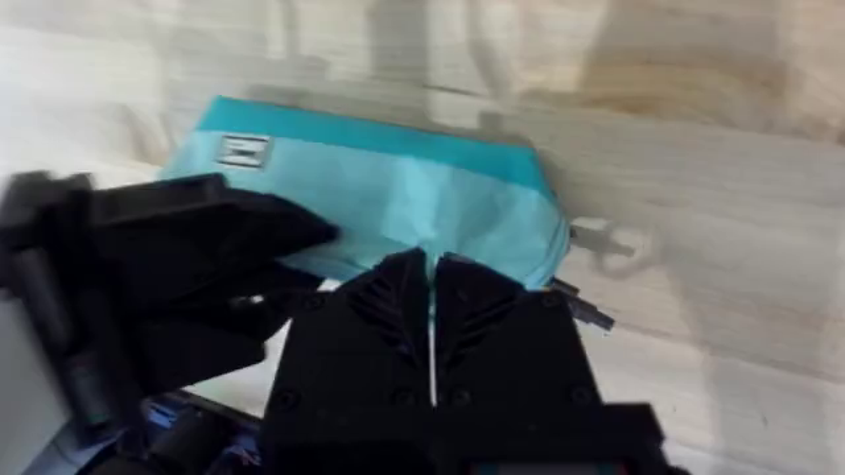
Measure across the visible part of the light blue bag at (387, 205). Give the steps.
True size ≈ 24.2 cm
Edge pixels: (165, 168), (568, 236)
Size in pixels = √((568 − 165)² + (236 − 168)²) = 409 px
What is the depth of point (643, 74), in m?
0.23
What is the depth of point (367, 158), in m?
0.25
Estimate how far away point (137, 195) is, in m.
0.19
